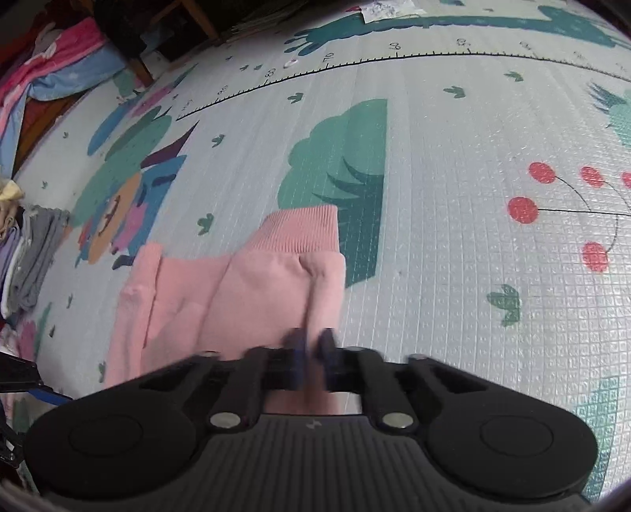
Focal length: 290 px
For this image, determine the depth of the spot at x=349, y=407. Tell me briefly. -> About 0.134 metres.
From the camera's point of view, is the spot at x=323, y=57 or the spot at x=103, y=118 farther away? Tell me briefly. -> It would be the spot at x=103, y=118.
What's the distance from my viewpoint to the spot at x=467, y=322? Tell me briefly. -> Roughly 0.148 metres from the viewpoint.
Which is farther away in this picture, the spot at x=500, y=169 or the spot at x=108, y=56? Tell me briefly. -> The more distant is the spot at x=108, y=56.
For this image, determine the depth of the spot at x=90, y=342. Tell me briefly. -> It's roughly 0.272 metres from the lens.
